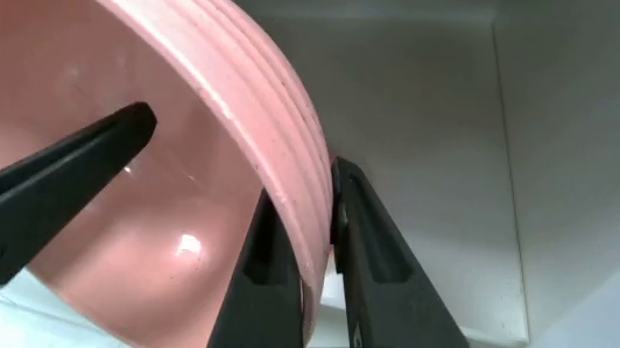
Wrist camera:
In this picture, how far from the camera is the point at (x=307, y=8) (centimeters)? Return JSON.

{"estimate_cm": 60}

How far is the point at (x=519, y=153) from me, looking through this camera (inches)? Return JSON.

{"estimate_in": 15}

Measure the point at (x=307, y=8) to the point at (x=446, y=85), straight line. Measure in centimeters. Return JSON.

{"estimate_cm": 27}

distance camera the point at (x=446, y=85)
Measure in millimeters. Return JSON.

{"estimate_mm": 452}

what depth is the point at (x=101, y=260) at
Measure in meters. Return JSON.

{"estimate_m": 0.17}

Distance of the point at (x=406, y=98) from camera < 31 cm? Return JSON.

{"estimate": false}

